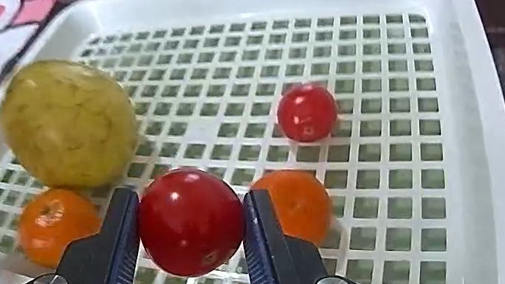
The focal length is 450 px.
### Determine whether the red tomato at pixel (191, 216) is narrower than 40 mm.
Yes

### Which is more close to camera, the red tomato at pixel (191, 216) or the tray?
Looking at the red tomato at pixel (191, 216) and the tray, the camera sits closer to the red tomato.

